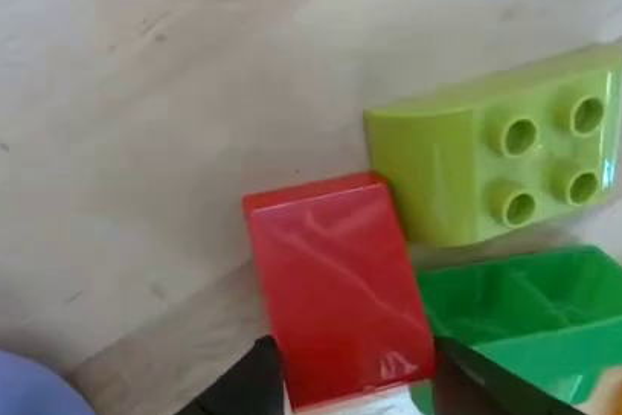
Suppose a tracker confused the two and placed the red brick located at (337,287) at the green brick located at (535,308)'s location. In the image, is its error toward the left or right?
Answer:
right
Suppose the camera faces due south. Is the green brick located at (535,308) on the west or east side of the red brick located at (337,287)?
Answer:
west
